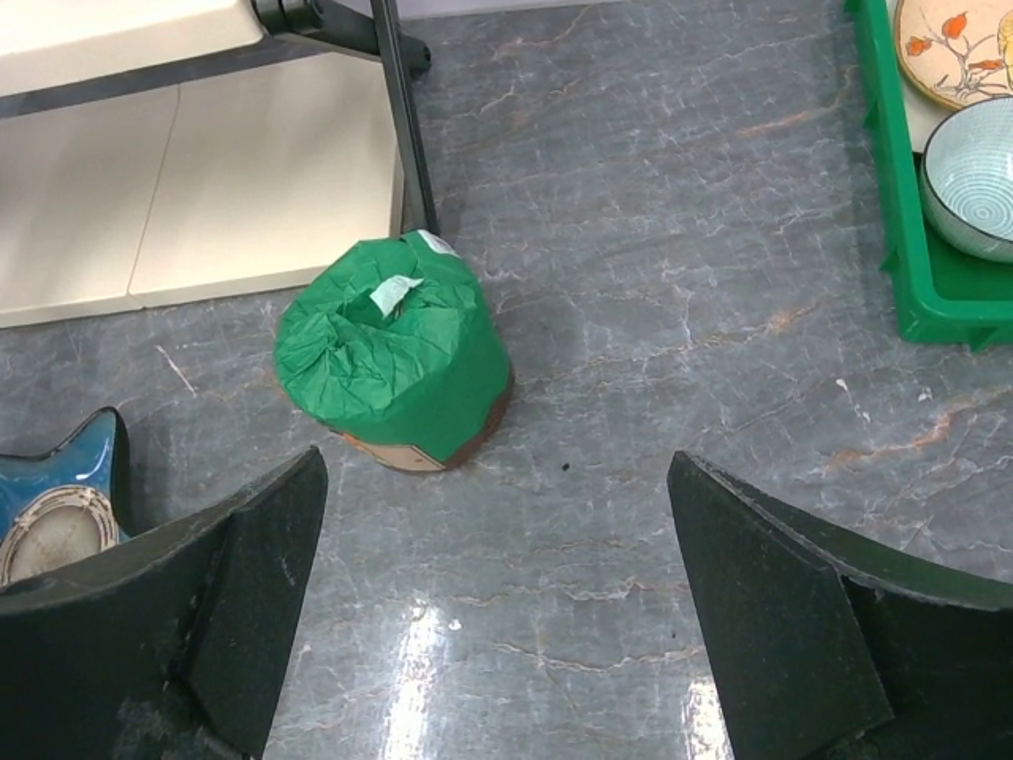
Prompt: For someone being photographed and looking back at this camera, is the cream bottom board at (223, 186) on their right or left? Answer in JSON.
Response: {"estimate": "right"}

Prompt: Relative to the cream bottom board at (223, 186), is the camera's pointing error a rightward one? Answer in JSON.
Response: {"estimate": "yes"}

